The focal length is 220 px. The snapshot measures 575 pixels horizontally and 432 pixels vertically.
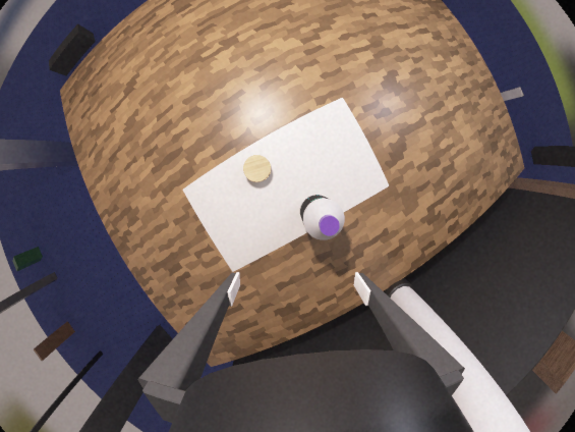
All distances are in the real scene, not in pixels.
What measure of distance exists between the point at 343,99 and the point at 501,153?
561 millimetres

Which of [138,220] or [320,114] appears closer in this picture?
[320,114]

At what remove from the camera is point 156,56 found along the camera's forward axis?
0.383 metres

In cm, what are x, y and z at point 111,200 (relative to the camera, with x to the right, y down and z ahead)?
(-47.1, -4.4, 44.9)

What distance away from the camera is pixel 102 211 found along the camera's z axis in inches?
17.87

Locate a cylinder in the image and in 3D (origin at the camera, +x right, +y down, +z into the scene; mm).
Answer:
(256, 168), at (-60, -93, 418)

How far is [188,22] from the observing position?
1.205 feet

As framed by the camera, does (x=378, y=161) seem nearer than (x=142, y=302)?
Yes

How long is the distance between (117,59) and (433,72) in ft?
2.879

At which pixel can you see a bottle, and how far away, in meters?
(320,212), 0.337 meters

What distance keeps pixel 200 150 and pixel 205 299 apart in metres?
0.361

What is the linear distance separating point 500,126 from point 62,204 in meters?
2.795

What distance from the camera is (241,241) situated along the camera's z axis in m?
0.471

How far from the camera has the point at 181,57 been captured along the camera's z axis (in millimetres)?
389

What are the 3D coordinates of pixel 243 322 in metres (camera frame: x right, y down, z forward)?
(-0.112, 0.276, 0.511)

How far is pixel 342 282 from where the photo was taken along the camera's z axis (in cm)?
49.3

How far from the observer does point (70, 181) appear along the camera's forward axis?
1158 millimetres

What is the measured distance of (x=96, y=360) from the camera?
1353mm
